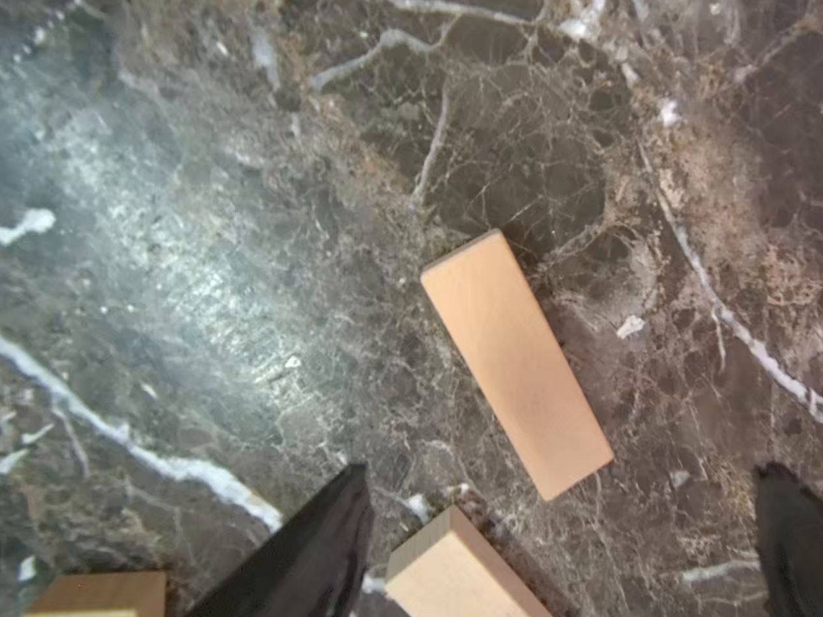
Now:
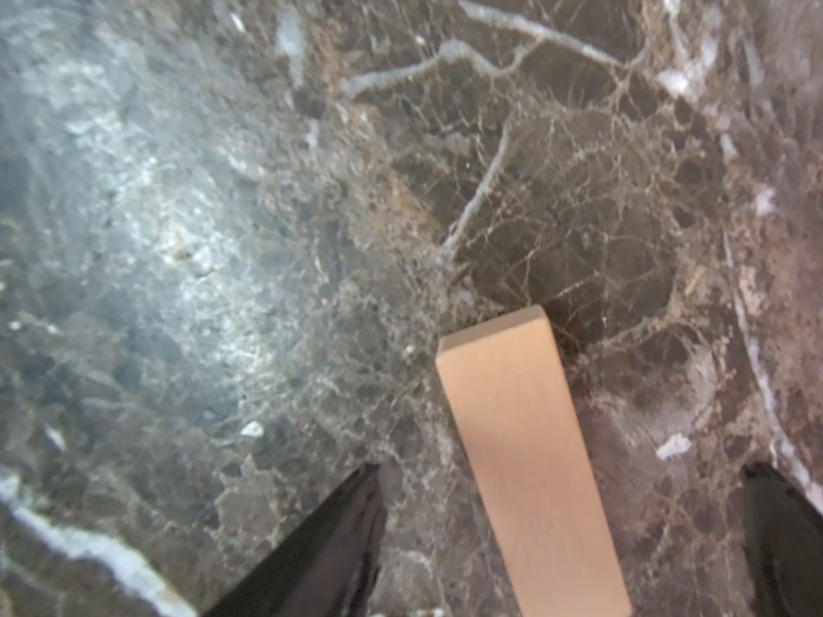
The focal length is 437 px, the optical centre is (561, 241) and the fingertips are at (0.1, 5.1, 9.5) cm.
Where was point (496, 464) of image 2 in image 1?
[482, 353]
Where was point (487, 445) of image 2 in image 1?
[475, 346]
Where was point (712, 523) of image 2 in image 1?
[675, 385]
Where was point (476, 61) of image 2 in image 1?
[411, 43]
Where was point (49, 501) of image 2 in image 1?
[153, 439]
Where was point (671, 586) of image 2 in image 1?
[650, 440]
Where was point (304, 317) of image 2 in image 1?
[316, 268]
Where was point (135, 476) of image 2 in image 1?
[212, 411]
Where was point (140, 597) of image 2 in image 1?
[234, 503]
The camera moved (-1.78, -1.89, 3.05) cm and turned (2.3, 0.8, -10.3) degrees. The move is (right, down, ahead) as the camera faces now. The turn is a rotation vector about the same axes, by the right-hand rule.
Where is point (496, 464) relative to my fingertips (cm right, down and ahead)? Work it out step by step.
Match in image 1: (482, 353)
Lens distortion: small
With the camera's turn undone = (482, 353) rotated by (-2.3, -0.8, 10.3) degrees = (454, 355)
Shift in y = 355 - 464 = -109 px
Pixels from centre = 355 - 241 = 114 px
Depth = (focal length · move down - pixels from centre · move ahead) / shift = (437 · (-1.89) - 114 · 3.05) / (-109) = (-825.93 - 347.7) / (-109) = -1173.63 / (-109) = 10.8 cm
Right of the camera ≈ -1.6 cm
Down from the camera ≈ 5.1 cm
From the fingertips = (right, down, depth) - fingertips = (-1.6, 5.1, 10.8) - (0.1, 5.1, 9.5) = (-1.7, 0.0, 1.3) cm
Would closing now pinch that exact spot? maybe
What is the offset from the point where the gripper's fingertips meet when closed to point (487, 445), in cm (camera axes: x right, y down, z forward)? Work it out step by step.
Match in image 1: (475, 346)
Lens distortion: small
With the camera's turn undone = (475, 346) rotated by (-2.3, -0.8, 10.3) degrees = (449, 347)
Shift in y = 347 - 445 = -98 px
Pixels from centre = 347 - 241 = 106 px
Depth = (focal length · move down - pixels from centre · move ahead) / shift = (437 · (-1.89) - 106 · 3.05) / (-98) = (-825.93 - 323.3) / (-98) = -1149.23 / (-98) = 11.7 cm
Right of the camera ≈ -2.0 cm
Down from the camera ≈ 5.1 cm
From the fingertips = (right, down, depth) - fingertips = (-2.0, 5.1, 11.7) - (0.1, 5.1, 9.5) = (-2.1, 0.0, 2.2) cm
Would closing now pinch that exact spot? no
